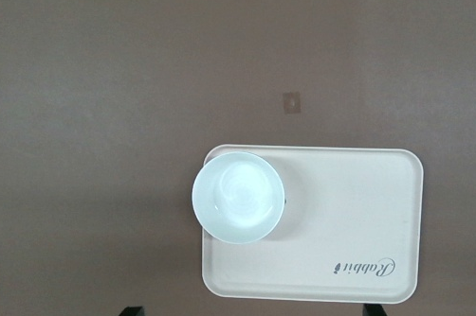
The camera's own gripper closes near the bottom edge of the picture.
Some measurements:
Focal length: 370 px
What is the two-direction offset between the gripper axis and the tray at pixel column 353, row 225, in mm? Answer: Move the gripper 115 mm right and 43 mm down.
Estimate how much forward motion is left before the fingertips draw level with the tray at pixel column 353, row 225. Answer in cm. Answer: Around 35.4 cm to go.
